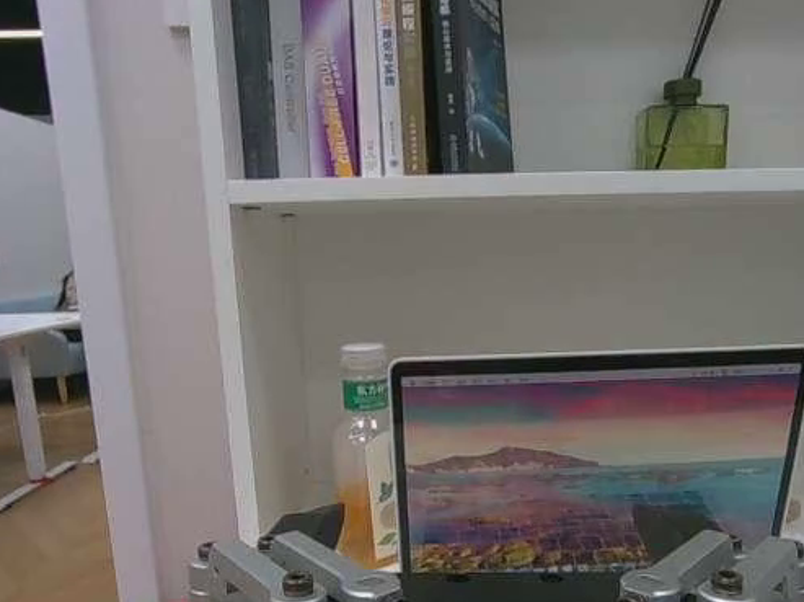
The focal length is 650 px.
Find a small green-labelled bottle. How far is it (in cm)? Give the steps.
Pixel: (680, 132)
Edge pixels: (636, 123), (728, 123)
Span in the image = 728 − 636 = 92 px
Actual span ≈ 9.8 cm
Depth = focal length × actual span ÷ span in the image = 650 × 9.8 ÷ 92 = 69.2 cm
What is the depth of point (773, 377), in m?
0.458
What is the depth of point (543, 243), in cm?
76.3
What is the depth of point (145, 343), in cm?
77.4
